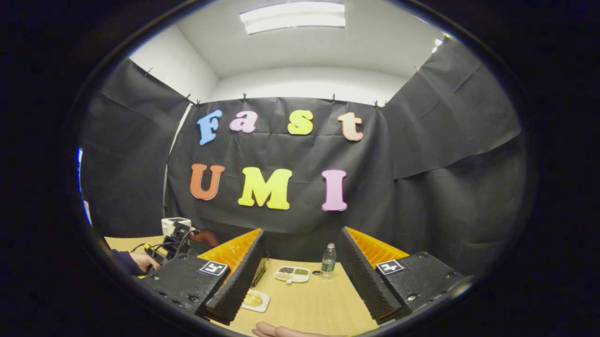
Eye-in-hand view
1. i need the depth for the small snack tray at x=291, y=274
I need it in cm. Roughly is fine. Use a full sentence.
From the lens, the small snack tray at x=291, y=274 is about 54 cm away.
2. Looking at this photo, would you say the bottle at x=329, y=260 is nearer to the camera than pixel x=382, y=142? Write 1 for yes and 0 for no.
1
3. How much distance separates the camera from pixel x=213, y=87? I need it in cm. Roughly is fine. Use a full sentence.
The distance from the camera to pixel x=213, y=87 is 184 cm.
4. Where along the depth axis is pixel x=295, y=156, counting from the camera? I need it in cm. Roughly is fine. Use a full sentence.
The depth of pixel x=295, y=156 is 105 cm.
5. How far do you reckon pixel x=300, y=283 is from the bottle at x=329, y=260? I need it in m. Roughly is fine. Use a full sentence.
The bottle at x=329, y=260 lies at a distance from pixel x=300, y=283 of about 0.18 m.
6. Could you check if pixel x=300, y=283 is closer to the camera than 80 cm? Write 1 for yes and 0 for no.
1
